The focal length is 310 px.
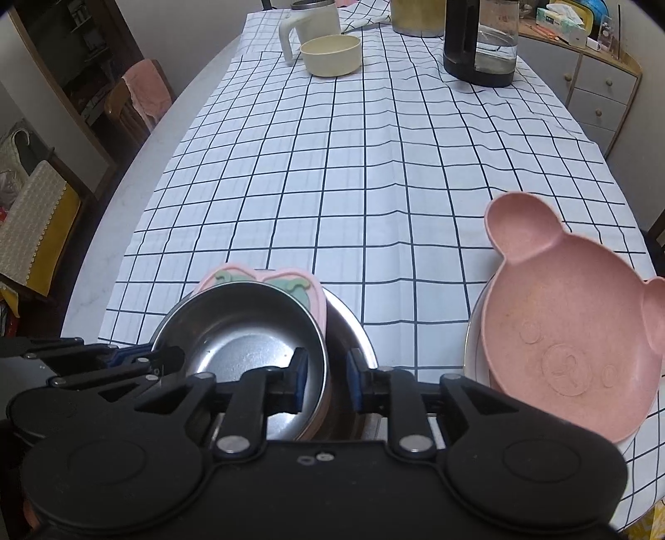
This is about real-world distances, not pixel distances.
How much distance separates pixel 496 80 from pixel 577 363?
0.456m

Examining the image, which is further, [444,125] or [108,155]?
[108,155]

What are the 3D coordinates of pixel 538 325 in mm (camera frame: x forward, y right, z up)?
(201, 167, -34)

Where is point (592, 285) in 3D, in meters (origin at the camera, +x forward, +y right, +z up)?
(0.189, 0.224, -0.003)

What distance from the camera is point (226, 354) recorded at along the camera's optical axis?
18.5 centimetres

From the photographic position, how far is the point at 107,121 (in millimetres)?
2252

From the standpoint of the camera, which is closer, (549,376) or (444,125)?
(549,376)

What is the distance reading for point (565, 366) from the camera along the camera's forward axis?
18.3cm

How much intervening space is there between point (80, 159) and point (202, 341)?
2196 millimetres

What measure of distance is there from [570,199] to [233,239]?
39.4 centimetres

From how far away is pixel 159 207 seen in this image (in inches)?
14.64

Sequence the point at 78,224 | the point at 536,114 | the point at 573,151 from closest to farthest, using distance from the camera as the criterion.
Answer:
the point at 573,151, the point at 536,114, the point at 78,224

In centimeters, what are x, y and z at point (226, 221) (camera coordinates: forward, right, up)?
(33.2, -11.3, 6.9)

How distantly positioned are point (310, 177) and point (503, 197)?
212 millimetres

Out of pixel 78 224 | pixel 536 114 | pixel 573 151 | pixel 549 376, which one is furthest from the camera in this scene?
pixel 78 224

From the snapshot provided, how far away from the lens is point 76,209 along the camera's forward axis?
1.395m

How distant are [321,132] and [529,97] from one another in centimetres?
36.6

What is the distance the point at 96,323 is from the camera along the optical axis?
30.4 centimetres

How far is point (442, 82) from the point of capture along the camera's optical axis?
0.403 metres

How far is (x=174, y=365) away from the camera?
0.540ft

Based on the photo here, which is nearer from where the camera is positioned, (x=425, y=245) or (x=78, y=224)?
(x=425, y=245)

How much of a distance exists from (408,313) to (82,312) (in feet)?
1.312

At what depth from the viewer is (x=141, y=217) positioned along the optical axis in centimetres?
37.1
